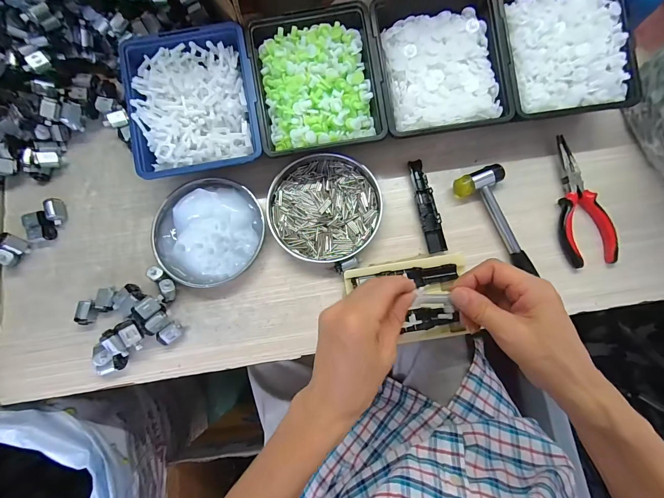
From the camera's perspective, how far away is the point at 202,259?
1.213 ft

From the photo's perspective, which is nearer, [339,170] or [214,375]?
[339,170]

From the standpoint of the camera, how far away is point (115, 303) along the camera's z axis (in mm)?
374

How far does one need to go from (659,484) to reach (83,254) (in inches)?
23.62

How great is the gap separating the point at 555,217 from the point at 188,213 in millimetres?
447

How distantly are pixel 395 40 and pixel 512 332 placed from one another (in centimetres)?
34.7

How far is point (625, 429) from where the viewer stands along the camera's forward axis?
23.7 cm

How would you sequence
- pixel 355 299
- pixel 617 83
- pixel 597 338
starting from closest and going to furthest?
pixel 355 299
pixel 617 83
pixel 597 338

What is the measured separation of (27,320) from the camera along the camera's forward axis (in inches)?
15.13

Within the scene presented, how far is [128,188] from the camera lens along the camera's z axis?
41.5 centimetres

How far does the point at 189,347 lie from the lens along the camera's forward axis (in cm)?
36.9

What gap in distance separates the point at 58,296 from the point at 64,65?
1.017 ft

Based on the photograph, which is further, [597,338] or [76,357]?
[597,338]

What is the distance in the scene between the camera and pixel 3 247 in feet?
1.225

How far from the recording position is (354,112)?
1.236ft

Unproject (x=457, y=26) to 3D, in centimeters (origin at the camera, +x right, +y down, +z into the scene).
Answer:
(14.9, -26.4, 37.4)

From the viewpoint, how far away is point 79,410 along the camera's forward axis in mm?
421

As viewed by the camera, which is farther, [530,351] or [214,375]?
[214,375]

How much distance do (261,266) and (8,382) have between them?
32.7 centimetres

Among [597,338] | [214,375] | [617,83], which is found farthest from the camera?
[214,375]

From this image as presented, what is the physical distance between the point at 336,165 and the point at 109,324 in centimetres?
34.0

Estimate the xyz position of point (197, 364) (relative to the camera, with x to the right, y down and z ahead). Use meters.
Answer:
(-0.155, 0.133, 0.364)

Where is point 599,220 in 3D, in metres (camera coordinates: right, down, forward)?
(0.321, -0.034, 0.379)
